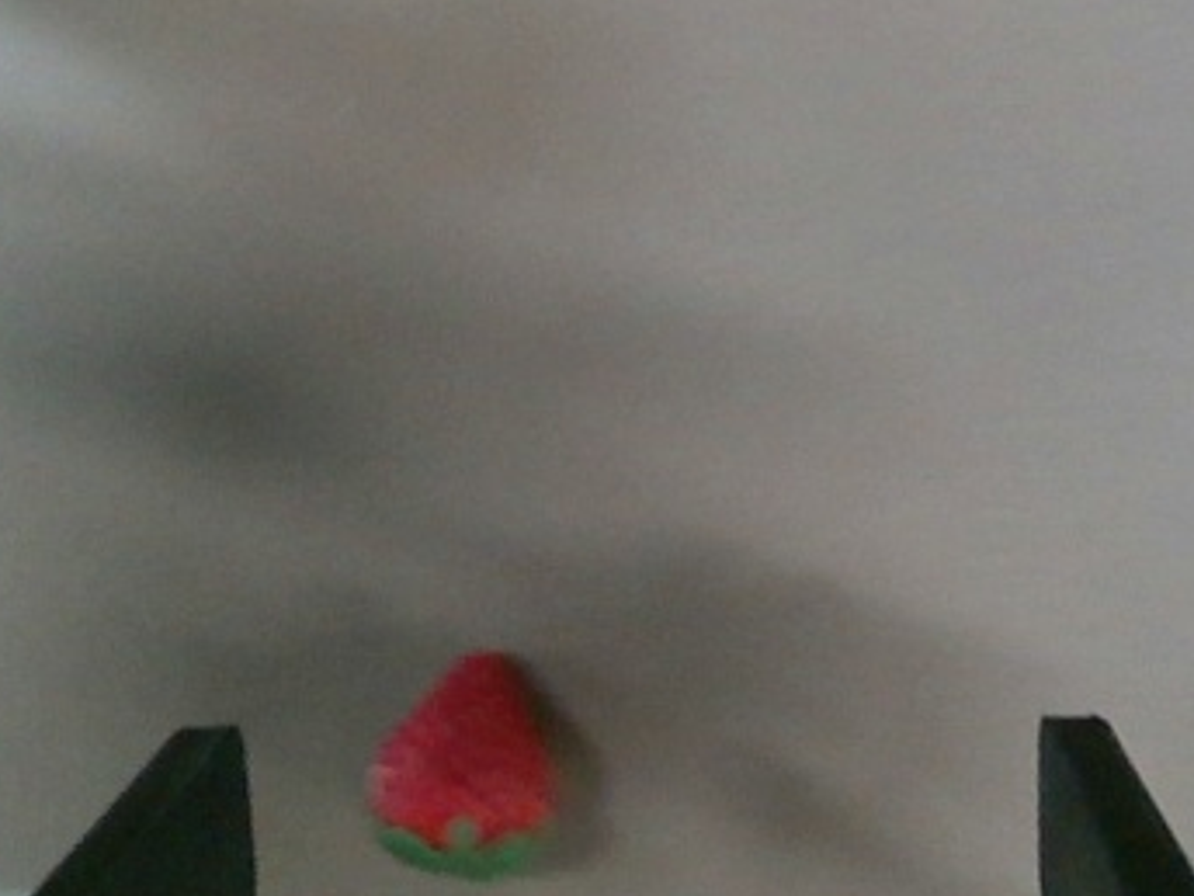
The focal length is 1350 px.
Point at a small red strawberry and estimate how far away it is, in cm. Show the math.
Location: (459, 776)
Endpoints: (461, 658), (461, 876)
Size in the image = 876 - 658 = 218 px
Real size ≈ 3.7 cm
Depth = focal length · real size / size in the image = 1350 · 3.7 / 218 = 22.9 cm
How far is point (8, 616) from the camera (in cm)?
27.3
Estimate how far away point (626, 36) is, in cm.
25.8
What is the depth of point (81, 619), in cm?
27.0
